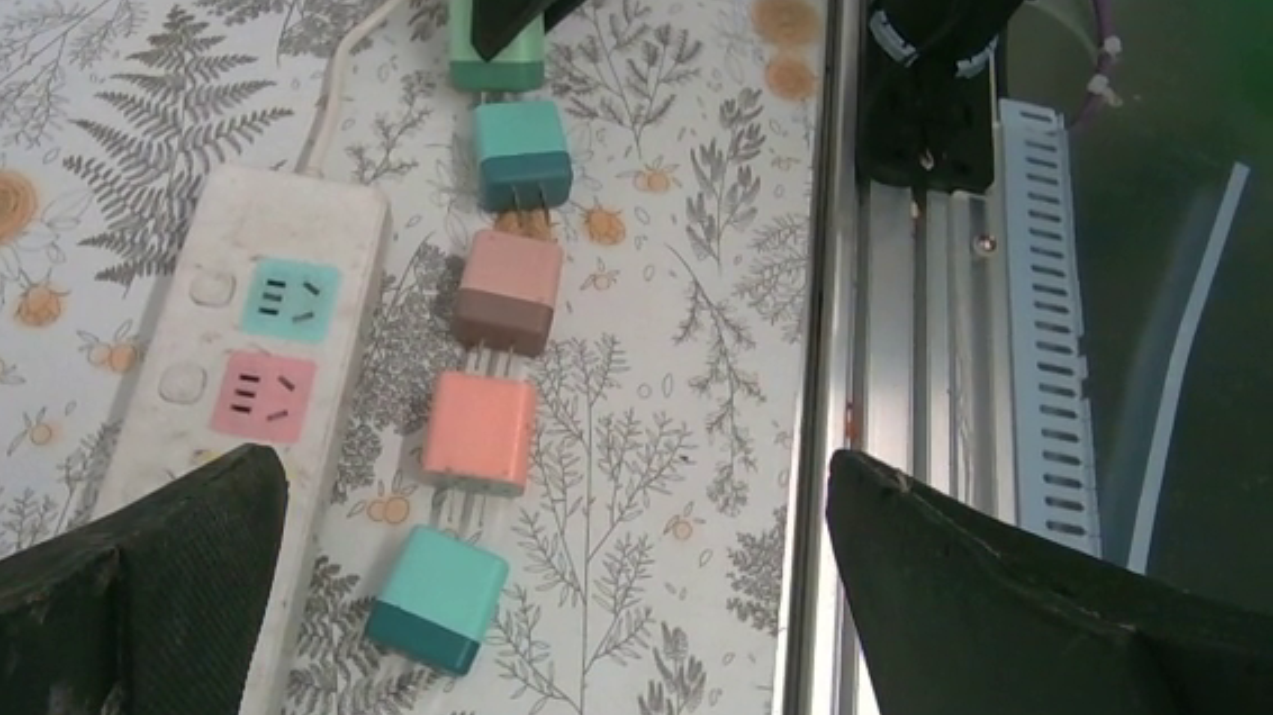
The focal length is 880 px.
**Question:** How wide does the teal plug near (435, 605) measure? (in meters) Tell me briefly.
**Answer:** Roughly 0.039 m.

**Question:** Can you measure the white power strip near (255, 354) to the teal plug near (435, 605)? (in meters) Tell me briefly.
**Answer:** Roughly 0.120 m.

